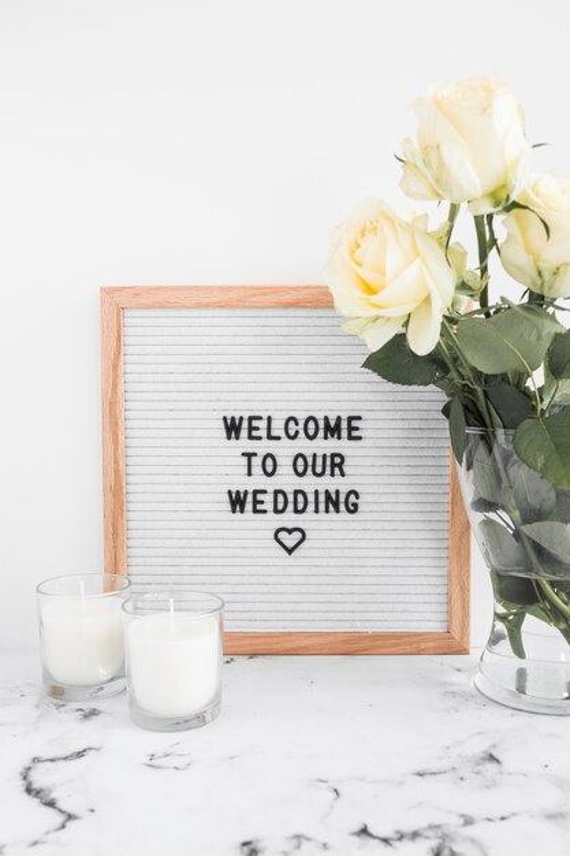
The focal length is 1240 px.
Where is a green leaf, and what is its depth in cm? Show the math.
Position in the image: (507, 339)
Edges: (462, 348), (562, 328)
Apparent size = √((562 - 462)² + (348 - 328)²) = 102 px
Actual size ≈ 6.1 cm
Depth = focal length × actual size / apparent size = 1240 × 6.1 / 102 = 74.2 cm
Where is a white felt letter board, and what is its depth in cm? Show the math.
Position in the image: (278, 472)
Edges: (103, 300), (464, 650)
Apparent size = √((464 - 103)² + (650 - 300)²) = 503 px
Actual size ≈ 35.8 cm
Depth = focal length × actual size / apparent size = 1240 × 35.8 / 503 = 88.3 cm
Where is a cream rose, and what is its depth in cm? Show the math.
Position in the image: (390, 278)
Edges: (356, 209), (427, 353)
Apparent size = √((427 - 356)² + (353 - 209)²) = 161 px
Actual size ≈ 9.4 cm
Depth = focal length × actual size / apparent size = 1240 × 9.4 / 161 = 72.4 cm
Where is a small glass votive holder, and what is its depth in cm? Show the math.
Position in the image: (174, 658)
Edges: (172, 730), (174, 591)
Apparent size = √((174 - 172)² + (730 - 591)²) = 139 px
Actual size ≈ 8.7 cm
Depth = focal length × actual size / apparent size = 1240 × 8.7 / 139 = 77.6 cm
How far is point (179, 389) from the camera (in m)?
0.881
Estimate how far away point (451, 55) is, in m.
0.871
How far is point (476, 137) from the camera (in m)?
0.703
